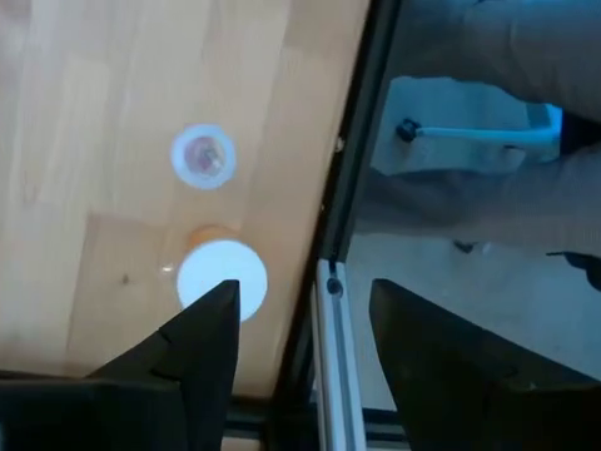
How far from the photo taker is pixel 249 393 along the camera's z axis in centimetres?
28.6

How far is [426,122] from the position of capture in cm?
114.2

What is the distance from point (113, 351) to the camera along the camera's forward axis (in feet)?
0.830

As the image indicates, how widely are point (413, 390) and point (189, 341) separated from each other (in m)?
0.043

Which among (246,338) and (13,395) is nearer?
(13,395)

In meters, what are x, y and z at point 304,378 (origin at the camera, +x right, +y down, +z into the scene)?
(0.002, 0.109, 0.288)

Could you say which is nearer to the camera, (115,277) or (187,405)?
(187,405)

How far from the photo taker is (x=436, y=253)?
125.1 centimetres

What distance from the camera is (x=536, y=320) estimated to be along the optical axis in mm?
1422

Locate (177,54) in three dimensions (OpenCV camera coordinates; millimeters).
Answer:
(-74, -103, 238)

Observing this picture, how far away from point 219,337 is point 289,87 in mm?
213

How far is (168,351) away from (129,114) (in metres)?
0.208

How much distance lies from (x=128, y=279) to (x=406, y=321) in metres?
0.214

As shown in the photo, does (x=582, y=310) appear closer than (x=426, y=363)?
No

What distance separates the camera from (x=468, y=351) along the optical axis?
0.219 ft

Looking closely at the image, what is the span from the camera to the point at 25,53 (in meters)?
0.214

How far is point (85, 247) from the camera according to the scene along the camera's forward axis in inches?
9.40

